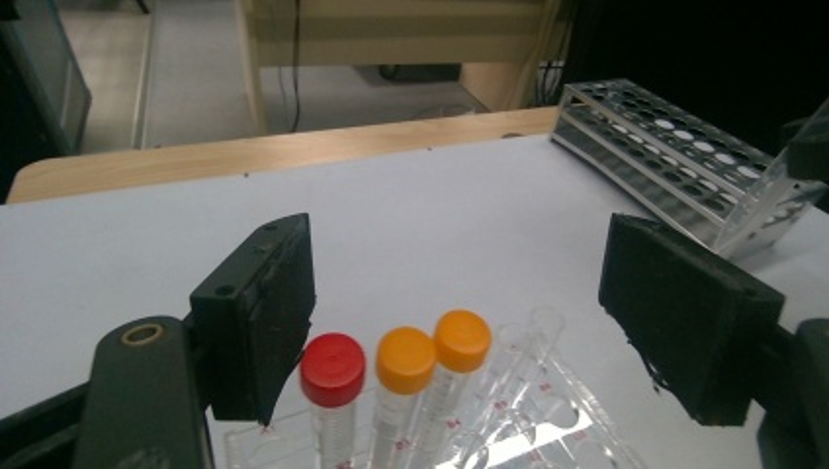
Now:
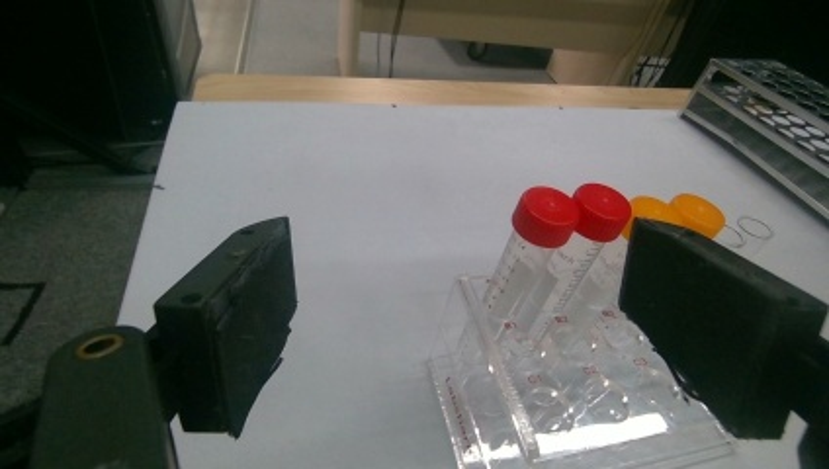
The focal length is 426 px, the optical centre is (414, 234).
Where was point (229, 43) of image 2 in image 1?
[126, 90]
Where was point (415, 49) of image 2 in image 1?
[325, 75]
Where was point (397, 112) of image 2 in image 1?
[249, 182]
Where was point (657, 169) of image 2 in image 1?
[525, 203]
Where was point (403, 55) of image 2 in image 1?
[312, 83]
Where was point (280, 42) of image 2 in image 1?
[183, 82]
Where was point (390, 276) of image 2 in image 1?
hidden
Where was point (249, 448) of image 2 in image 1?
out of view
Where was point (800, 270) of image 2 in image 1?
hidden
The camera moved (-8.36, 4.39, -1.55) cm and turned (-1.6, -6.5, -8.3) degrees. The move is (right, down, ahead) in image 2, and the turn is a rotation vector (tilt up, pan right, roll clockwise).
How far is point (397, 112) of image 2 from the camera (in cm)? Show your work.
In image 1: (249, 182)
Lens distortion: small
Corrected for the turn = (249, 182) rotated by (1.6, 6.5, 8.3) degrees = (311, 153)
Disparity in x = 311 - 397 = -86 px
Pixels from centre = 311 - 414 = -103 px
Depth = (focal length * move right - pixels from centre * move ahead) / disparity = (426 * (-8.36) - (-103) * (-1.55)) / (-86) = (-3561.36 - 159.65) / (-86) = -3721.01 / (-86) = 43.3 cm
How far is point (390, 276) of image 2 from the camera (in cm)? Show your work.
In image 1: hidden, so can't triangulate
Estimated depth: about 27.6 cm
